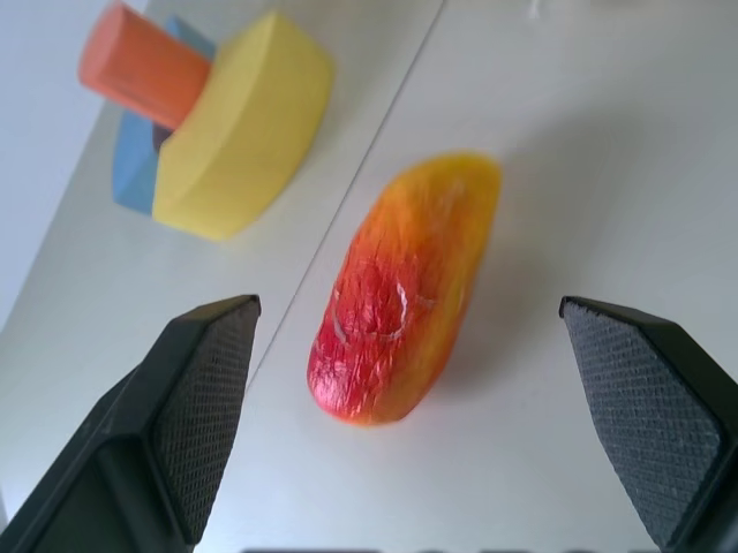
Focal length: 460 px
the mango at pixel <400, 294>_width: 2.0 inches.
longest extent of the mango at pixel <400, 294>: 4.2 inches.
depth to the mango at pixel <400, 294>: 6.3 inches.
